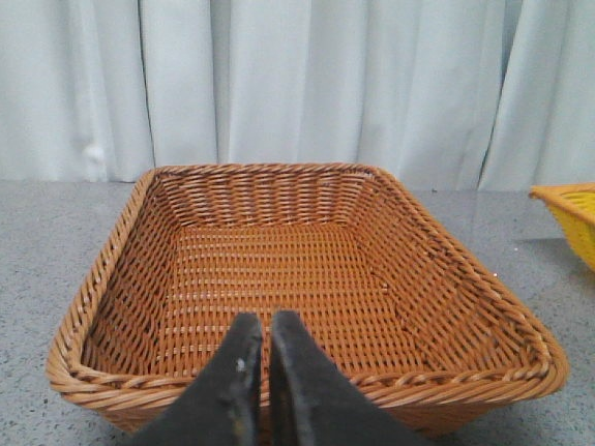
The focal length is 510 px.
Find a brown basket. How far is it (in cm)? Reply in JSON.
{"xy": [329, 242], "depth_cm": 48.1}
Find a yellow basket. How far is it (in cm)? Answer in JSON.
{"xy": [570, 202], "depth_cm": 45.0}
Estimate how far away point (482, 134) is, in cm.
64.9
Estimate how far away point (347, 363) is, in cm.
31.6
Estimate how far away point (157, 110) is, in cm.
63.3
